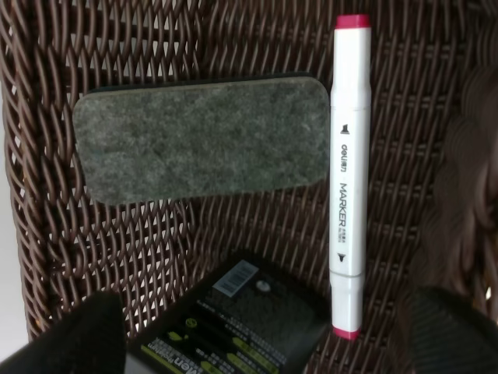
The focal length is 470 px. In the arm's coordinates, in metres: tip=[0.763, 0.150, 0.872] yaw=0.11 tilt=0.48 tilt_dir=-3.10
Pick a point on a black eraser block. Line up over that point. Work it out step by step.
Black eraser block: pixel (200, 139)
Going straight down, the gripper lands at: (378, 170)
Offset right in the image ≈ -0.068 m
Offset up in the image ≈ 0.019 m
Image right, in the arm's axes = (cos(yaw), sin(yaw)) = (cos(0.11), sin(0.11)) = (0.994, 0.110)
Image up, in the arm's axes = (-sin(yaw), cos(yaw)) = (-0.110, 0.994)
Move = offset right × image right + offset up × image up = -0.068 × (0.994, 0.110) + 0.019 × (-0.110, 0.994) = (-0.070, 0.011) m
Target = tip + move = (0.763, 0.150) + (-0.070, 0.011) = (0.693, 0.161) m
Length of the move = √((-0.070)² + 0.011²) = 0.071 m
Lined up before the move (within 0.02 m)? 0.071 ≥ 0.02, so no
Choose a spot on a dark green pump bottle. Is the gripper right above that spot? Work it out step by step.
Dark green pump bottle: pixel (233, 328)
Going straight down, the gripper lands at: (378, 170)
Offset right in the image ≈ -0.045 m
Offset up in the image ≈ -0.063 m
Image right, in the arm's axes = (cos(yaw), sin(yaw)) = (cos(0.11), sin(0.11)) = (0.994, 0.110)
Image up, in the arm's axes = (-sin(yaw), cos(yaw)) = (-0.110, 0.994)
Move = offset right × image right + offset up × image up = -0.045 × (0.994, 0.110) + (-0.063) × (-0.110, 0.994) = (-0.038, -0.068) m
Target = tip + move = (0.763, 0.150) + (-0.038, -0.068) = (0.725, 0.082) m
Length of the move = √((-0.038)² + (-0.068)²) = 0.078 m
Lined up (within 0.02 m)? 0.078 ≥ 0.02, so no
